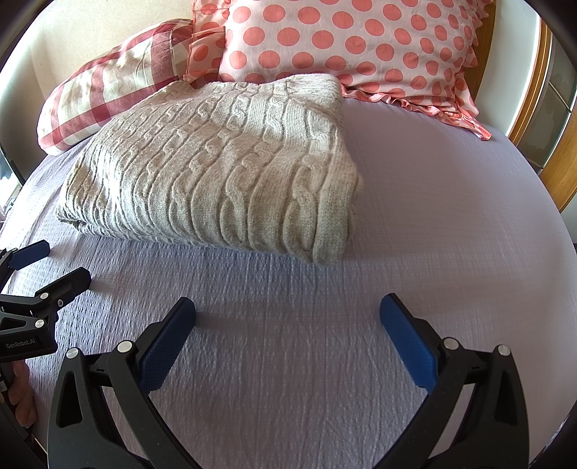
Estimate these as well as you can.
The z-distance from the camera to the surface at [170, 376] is 87 mm.
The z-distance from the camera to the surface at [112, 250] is 131 mm.
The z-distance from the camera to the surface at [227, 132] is 116 mm.
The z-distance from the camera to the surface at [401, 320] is 84 mm.
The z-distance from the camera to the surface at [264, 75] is 246 mm.
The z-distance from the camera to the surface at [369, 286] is 117 mm.
